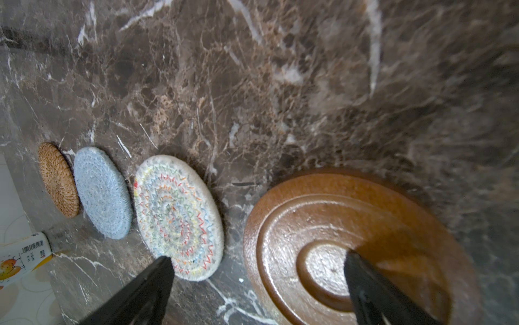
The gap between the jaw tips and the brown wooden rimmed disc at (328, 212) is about 4.5 centimetres.
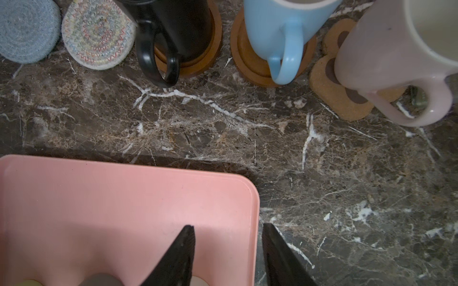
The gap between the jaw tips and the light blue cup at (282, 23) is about 14.1 centimetres.
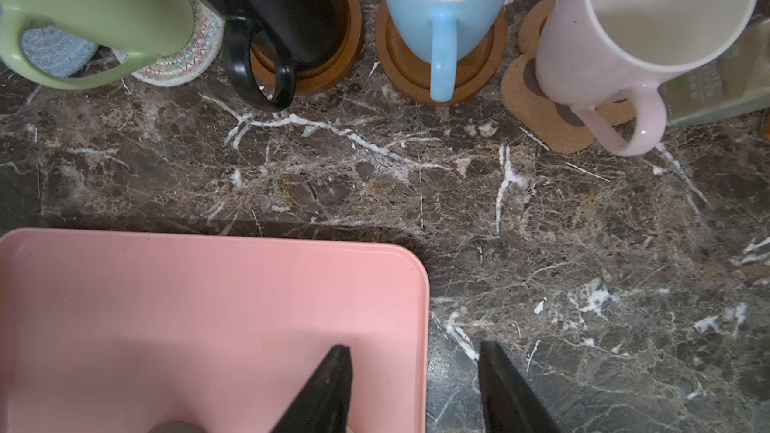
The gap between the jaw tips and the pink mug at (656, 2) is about 23.4 centimetres.
